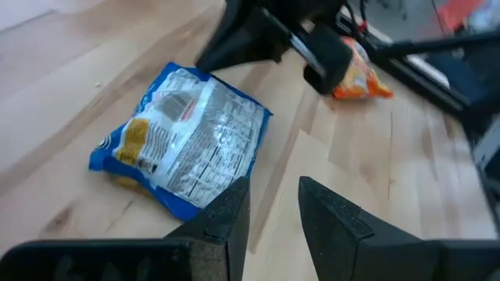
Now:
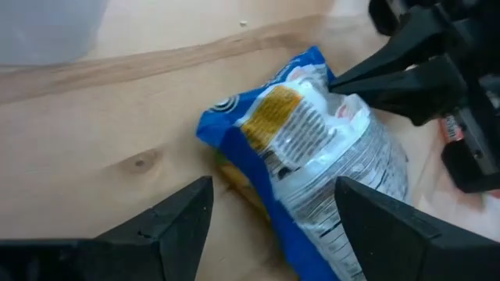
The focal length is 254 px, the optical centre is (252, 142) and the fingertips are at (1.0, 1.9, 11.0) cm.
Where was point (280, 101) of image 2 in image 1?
[136, 129]
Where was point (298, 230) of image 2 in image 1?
[176, 197]
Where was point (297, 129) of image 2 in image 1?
[154, 141]
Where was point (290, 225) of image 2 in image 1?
[171, 197]
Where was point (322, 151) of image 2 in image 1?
[171, 147]
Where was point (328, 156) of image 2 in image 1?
[175, 149]
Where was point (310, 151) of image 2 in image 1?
[165, 150]
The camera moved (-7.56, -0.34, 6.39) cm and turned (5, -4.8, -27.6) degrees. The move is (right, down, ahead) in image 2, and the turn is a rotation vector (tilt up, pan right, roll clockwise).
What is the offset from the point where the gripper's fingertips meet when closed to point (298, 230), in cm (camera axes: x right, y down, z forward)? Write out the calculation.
Same point in image 1: (176, 197)
Lens distortion: small
With the camera's turn undone = (176, 197) rotated by (-5, 4.8, 27.6) degrees = (175, 182)
Shift in x = 175 - 298 = -123 px
Pixels from centre = 175 - 252 = -77 px
Depth = (focal length * move right - pixels from centre * move ahead) / shift = (254 * (-7.56) - (-77) * 6.39) / (-123) = (-1920.24 - (-492.03)) / (-123) = -1428.21 / (-123) = 11.6 cm
Right of the camera = (x - centre x) * depth / focal length = (298 - 252) * 11.6 / 254 = 2.1 cm
Down from the camera = (y - centre y) * depth / focal length = (230 - 142) * 11.6 / 254 = 4.0 cm
From the fingertips = (right, down, depth) - fingertips = (2.1, 4.0, 11.6) - (1.0, 1.9, 11.0) = (1.1, 2.1, 0.6) cm
Between the fingers? no
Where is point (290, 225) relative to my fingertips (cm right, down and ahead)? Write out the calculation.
Same point in image 1: (171, 197)
Lens distortion: small
With the camera's turn undone = (171, 197) rotated by (-5, 4.8, 27.6) degrees = (171, 179)
Shift in x = 171 - 290 = -119 px
Pixels from centre = 171 - 252 = -81 px
Depth = (focal length * move right - pixels from centre * move ahead) / shift = (254 * (-7.56) - (-81) * 6.39) / (-119) = (-1920.24 - (-517.59)) / (-119) = -1402.65 / (-119) = 11.8 cm
Right of the camera = (x - centre x) * depth / focal length = (290 - 252) * 11.8 / 254 = 1.8 cm
Down from the camera = (y - centre y) * depth / focal length = (225 - 142) * 11.8 / 254 = 3.9 cm
From the fingertips = (right, down, depth) - fingertips = (1.8, 3.9, 11.8) - (1.0, 1.9, 11.0) = (0.8, 2.0, 0.8) cm
Between the fingers? no
